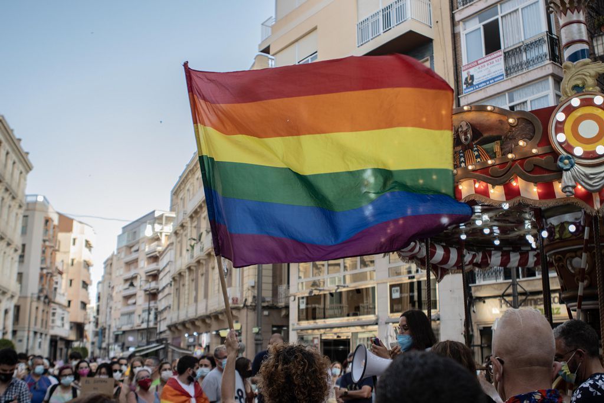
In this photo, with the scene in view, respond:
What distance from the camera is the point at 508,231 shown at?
1009 cm

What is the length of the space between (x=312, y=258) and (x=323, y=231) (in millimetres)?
307

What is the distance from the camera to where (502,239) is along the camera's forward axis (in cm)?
1088

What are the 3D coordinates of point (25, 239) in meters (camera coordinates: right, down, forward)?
(-29.14, 3.98, 63.28)

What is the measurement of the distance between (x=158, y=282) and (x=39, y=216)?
16.9 metres

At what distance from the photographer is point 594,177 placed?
6.17 meters

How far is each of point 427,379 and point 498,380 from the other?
5.06 ft

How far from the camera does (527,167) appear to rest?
6.70 meters

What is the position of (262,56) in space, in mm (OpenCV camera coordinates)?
(-2244, -8177, 33812)

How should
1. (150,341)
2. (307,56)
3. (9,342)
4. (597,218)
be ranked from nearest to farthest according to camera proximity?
1. (597,218)
2. (307,56)
3. (9,342)
4. (150,341)

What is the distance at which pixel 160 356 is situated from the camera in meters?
61.4

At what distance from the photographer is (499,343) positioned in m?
2.81

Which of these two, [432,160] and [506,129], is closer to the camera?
[432,160]

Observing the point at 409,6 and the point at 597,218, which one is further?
the point at 409,6

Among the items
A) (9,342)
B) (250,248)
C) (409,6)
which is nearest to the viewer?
(250,248)

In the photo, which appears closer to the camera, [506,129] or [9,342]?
[506,129]

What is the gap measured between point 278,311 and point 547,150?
29183 mm

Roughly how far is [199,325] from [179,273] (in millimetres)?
7140

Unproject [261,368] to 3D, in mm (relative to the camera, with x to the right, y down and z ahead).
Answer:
(-247, 1007, 3621)

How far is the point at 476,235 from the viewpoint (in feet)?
34.1

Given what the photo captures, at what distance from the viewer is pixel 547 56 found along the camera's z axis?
18.4 meters

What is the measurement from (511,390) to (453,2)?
21.7 m

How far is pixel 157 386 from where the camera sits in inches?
407
